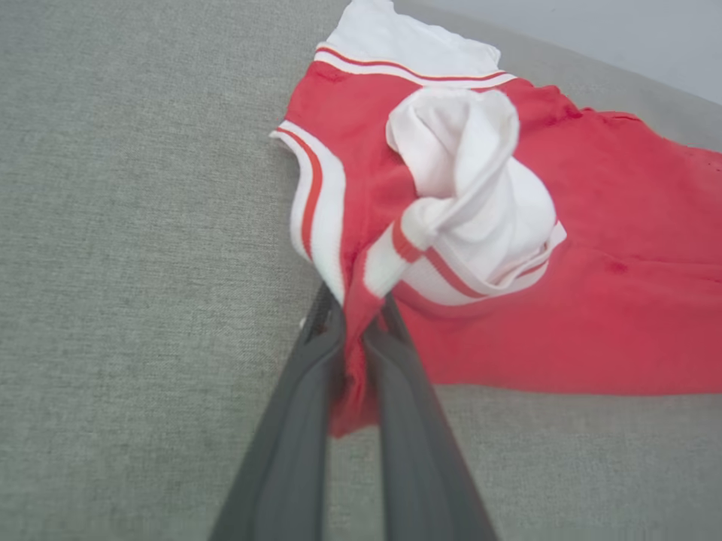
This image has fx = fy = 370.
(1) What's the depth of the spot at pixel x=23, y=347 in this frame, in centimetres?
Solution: 15 centimetres, roughly.
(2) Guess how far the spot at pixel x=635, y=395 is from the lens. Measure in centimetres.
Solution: It's about 22 centimetres away.
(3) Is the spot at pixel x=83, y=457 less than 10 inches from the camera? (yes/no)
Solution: Yes.
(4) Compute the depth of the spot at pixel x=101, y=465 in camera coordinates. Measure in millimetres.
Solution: Looks like 145 millimetres.
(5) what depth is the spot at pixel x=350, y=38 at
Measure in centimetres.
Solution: 26 centimetres.
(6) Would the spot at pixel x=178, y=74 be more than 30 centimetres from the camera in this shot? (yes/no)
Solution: No.
